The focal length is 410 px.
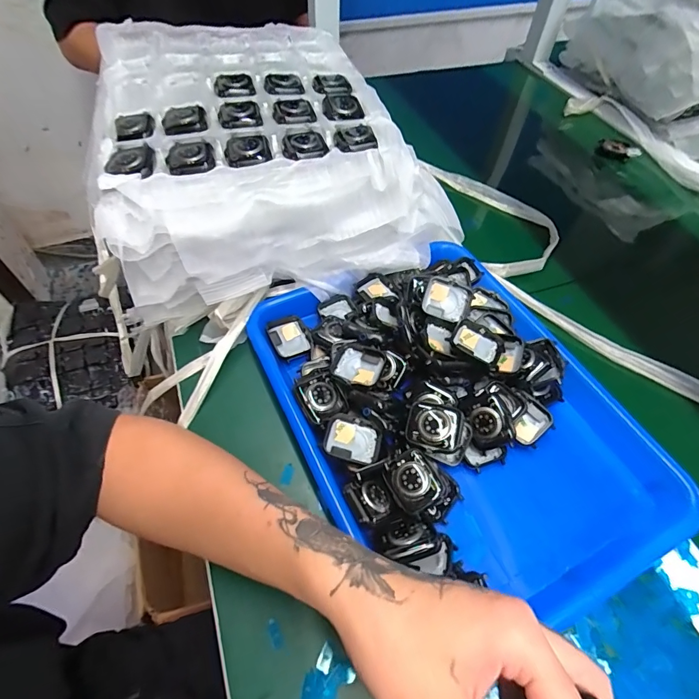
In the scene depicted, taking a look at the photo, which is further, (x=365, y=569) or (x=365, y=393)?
(x=365, y=393)

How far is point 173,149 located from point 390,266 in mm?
220

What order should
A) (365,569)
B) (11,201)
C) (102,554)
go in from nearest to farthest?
(365,569) → (102,554) → (11,201)

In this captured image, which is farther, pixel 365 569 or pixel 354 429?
pixel 354 429

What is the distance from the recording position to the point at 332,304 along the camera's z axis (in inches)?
16.46

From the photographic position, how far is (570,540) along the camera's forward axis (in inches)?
12.14

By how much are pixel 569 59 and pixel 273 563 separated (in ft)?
3.077

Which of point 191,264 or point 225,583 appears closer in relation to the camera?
point 225,583

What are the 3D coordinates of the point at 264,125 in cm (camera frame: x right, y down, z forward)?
(-7.8, -20.6, 38.0)

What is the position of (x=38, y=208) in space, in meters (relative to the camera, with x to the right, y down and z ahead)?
(-0.994, -0.451, 1.322)

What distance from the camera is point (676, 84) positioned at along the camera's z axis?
590 mm

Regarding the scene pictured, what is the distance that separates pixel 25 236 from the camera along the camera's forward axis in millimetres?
1340

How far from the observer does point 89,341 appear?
101.3 cm

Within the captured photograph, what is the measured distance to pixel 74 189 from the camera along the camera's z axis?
1.306 m

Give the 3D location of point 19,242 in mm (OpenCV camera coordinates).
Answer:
(-992, -320, 1243)

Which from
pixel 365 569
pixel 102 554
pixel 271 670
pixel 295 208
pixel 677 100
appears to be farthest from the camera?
pixel 102 554

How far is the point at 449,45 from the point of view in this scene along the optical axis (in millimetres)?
1331

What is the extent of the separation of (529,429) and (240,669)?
27.2 cm

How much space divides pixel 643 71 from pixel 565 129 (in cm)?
12.0

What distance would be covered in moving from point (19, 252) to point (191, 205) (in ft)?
4.123

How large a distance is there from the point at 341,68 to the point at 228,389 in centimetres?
37.4

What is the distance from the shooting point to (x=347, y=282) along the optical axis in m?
0.424

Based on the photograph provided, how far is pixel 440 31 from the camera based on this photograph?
4.200ft
